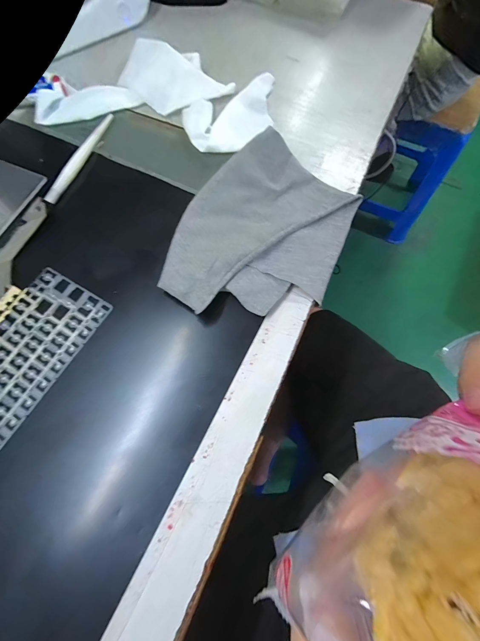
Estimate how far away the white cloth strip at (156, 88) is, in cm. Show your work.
Edge pixels: (37, 90), (266, 128)
True size ≈ 25.4 cm
Apparent size = √((266 - 37)² + (128 - 90)²) = 232 px
Focal length ≈ 280 px
Depth = focal length · true size / apparent size = 280 · 25.4 / 232 = 30.7 cm
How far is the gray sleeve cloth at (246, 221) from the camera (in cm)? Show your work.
Edge pixels: (277, 131), (165, 292)
True size ≈ 17.2 cm
Apparent size = √((277 - 165)² + (292 - 131)²) = 196 px
Depth = focal length · true size / apparent size = 280 · 17.2 / 196 = 24.6 cm
